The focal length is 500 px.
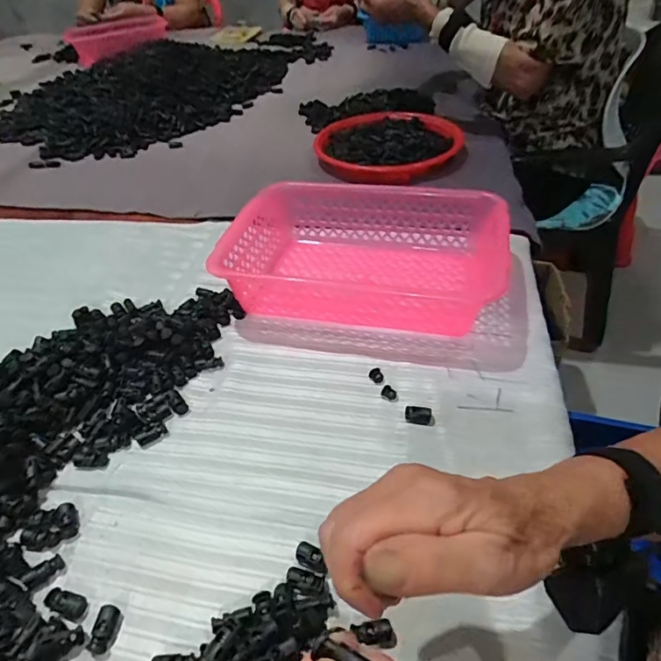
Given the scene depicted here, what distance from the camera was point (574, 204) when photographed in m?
0.79

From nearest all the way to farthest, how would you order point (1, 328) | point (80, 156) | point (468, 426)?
point (468, 426) < point (1, 328) < point (80, 156)

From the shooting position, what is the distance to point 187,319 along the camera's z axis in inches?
21.25

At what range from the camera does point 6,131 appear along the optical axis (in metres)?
1.01

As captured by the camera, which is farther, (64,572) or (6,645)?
(64,572)

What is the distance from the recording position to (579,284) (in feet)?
3.51

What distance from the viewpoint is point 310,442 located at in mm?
430

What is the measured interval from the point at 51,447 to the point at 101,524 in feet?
0.31

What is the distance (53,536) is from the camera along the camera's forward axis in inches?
14.82

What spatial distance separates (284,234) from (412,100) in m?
0.40

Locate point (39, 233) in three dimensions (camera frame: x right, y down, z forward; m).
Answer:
(-0.437, -0.145, 0.743)

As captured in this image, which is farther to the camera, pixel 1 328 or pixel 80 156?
pixel 80 156

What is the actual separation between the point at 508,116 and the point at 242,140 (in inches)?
19.93

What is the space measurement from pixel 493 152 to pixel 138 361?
0.57 m

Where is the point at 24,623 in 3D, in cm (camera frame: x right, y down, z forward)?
(-20.6, 19.7, 33.3)

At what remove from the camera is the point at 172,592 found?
1.150 feet

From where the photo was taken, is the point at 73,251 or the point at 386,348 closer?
the point at 386,348

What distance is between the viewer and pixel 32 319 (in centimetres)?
59.2

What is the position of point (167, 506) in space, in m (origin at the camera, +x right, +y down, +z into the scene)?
(-0.130, 0.141, 0.397)

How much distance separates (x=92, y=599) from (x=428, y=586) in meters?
0.27

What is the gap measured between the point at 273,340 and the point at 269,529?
0.21 meters

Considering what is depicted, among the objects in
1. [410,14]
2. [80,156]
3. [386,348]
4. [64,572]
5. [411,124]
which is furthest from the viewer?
[80,156]

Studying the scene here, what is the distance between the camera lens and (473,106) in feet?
2.55
